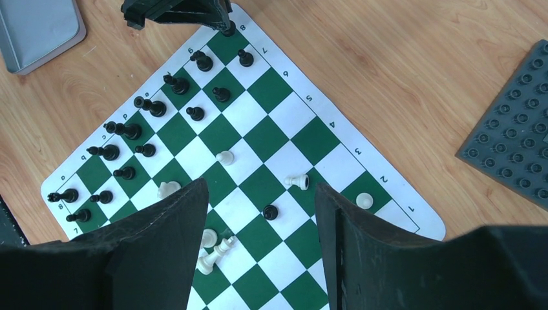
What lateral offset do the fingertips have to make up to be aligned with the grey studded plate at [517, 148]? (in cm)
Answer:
22.7 cm to the right
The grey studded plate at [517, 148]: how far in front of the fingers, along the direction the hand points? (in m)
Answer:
0.081 m
